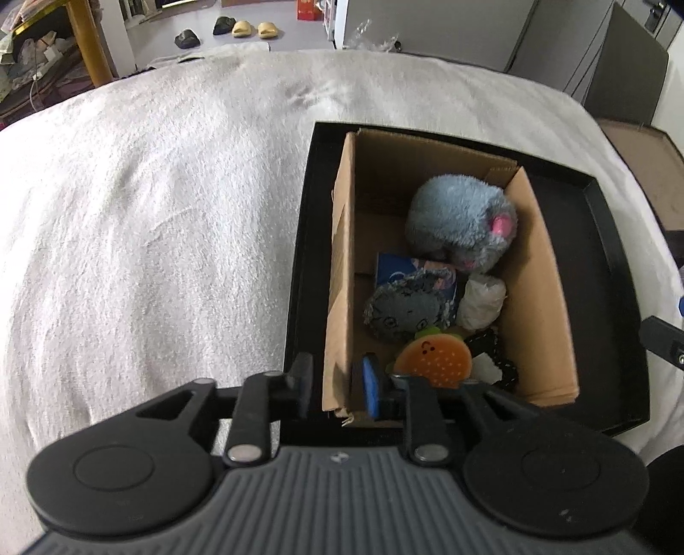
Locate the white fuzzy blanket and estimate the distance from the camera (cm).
(x=150, y=222), 29.1 centimetres
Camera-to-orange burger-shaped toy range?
20.0 centimetres
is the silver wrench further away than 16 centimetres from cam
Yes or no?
not visible
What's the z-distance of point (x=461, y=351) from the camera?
20.1 centimetres
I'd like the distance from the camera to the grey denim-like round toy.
21.4 centimetres
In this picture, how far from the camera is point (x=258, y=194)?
30.6 centimetres
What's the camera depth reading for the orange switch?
not found
